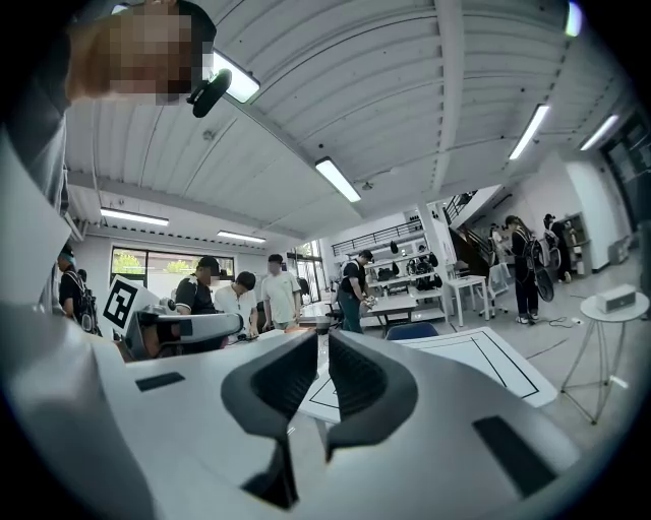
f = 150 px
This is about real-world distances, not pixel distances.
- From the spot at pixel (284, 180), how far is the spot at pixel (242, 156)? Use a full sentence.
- The distance of the spot at pixel (284, 180) from the spot at pixel (242, 156) is about 73.2 centimetres.
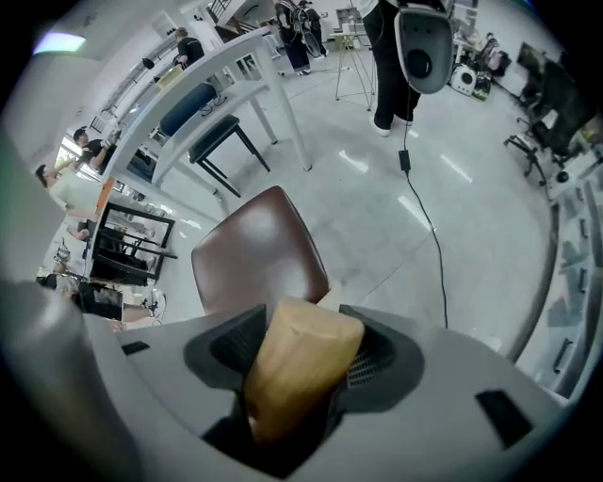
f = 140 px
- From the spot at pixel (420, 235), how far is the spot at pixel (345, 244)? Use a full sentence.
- The distance of the spot at pixel (420, 235) from the spot at pixel (345, 244) is about 39.1 centimetres.
